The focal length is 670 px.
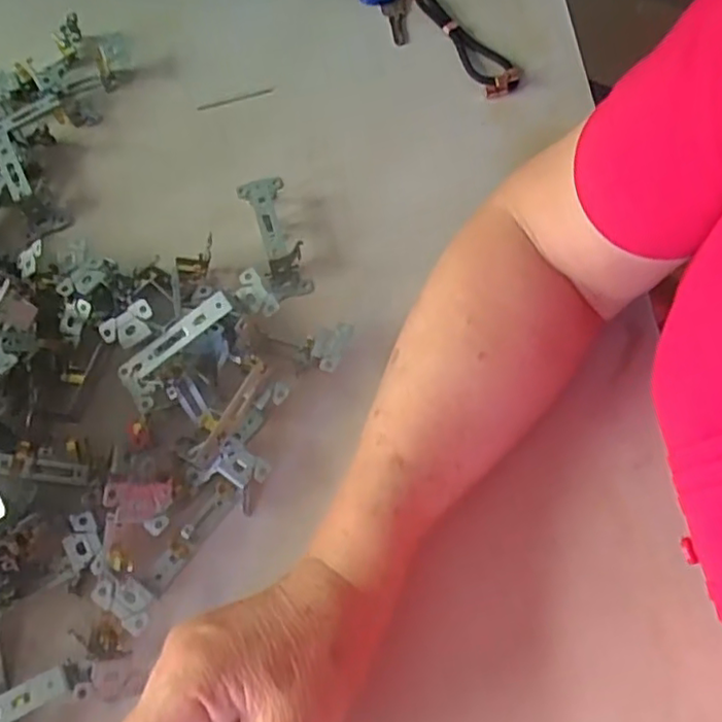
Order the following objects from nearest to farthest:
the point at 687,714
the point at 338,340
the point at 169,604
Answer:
the point at 687,714 < the point at 169,604 < the point at 338,340

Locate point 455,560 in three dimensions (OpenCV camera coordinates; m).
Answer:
(0.049, 0.103, 0.346)

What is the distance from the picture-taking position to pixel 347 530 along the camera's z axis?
12.34 inches

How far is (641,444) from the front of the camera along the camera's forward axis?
38.6 centimetres

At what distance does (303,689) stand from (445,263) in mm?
222

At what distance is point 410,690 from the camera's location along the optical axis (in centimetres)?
32.7

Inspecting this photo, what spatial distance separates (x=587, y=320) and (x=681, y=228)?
3.73 inches

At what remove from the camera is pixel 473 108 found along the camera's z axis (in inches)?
19.96

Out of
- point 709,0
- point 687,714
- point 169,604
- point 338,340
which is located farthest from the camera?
point 338,340

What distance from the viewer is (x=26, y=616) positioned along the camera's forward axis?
1.187ft

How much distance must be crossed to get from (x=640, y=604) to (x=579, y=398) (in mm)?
114

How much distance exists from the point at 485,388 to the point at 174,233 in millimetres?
281

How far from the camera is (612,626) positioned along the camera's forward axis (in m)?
0.339

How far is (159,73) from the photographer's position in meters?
0.554

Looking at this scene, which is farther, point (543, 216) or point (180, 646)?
point (543, 216)

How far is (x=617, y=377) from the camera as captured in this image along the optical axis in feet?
1.326

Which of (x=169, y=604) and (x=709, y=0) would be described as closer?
(x=709, y=0)

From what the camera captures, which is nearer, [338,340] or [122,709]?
[122,709]

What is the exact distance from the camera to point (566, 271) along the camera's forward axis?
357 millimetres

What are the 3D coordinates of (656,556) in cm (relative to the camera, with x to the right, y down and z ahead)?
(15.7, 10.3, 35.3)

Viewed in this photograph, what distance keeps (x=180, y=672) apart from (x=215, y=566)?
3.83 inches

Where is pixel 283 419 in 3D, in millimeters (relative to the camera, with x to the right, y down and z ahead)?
(-46, 35, 402)

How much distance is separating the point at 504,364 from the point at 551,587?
0.118 meters
